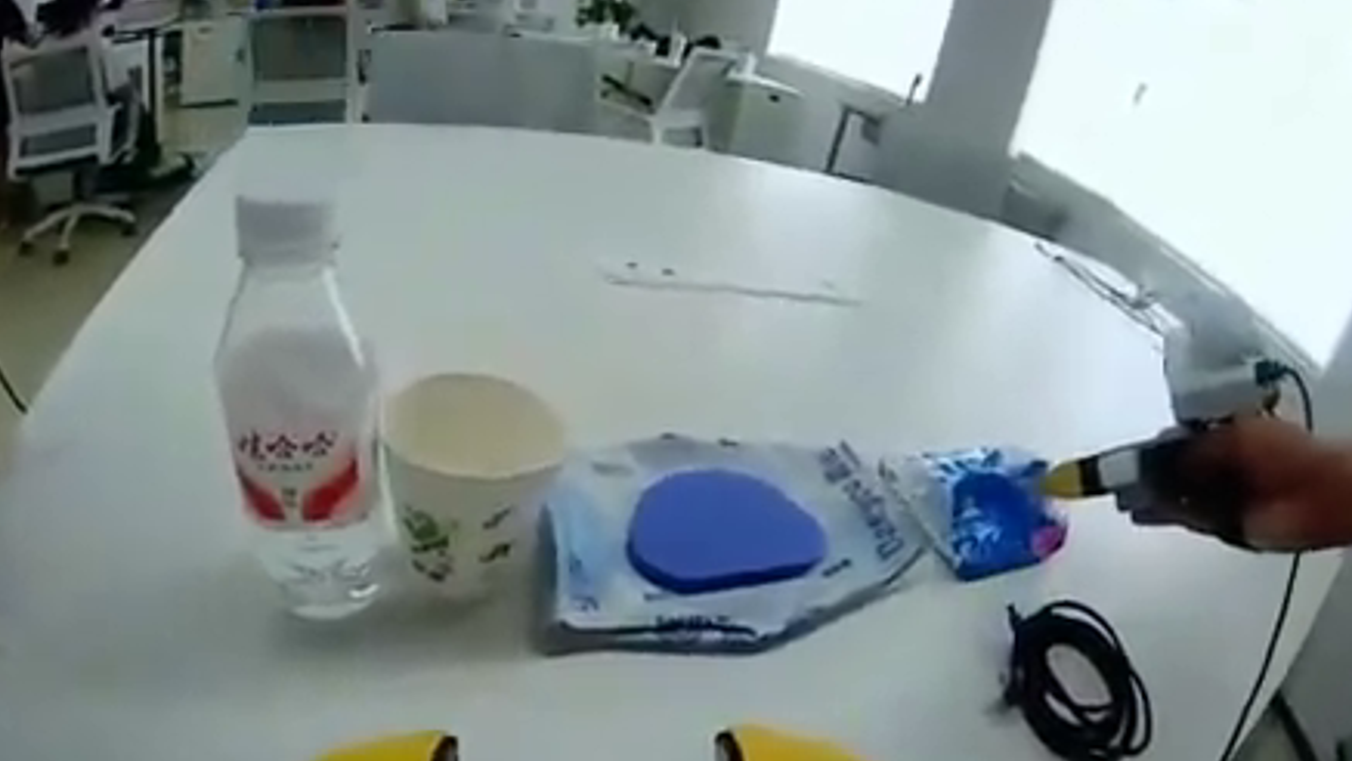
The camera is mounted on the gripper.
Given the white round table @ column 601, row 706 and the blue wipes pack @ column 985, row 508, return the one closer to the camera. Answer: The white round table
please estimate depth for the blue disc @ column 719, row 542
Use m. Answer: 0.319 meters
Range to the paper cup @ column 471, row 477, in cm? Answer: 22.6 centimeters
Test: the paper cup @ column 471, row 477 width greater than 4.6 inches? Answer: No
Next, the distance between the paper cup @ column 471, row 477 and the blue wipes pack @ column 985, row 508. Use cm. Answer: 33.9 centimeters
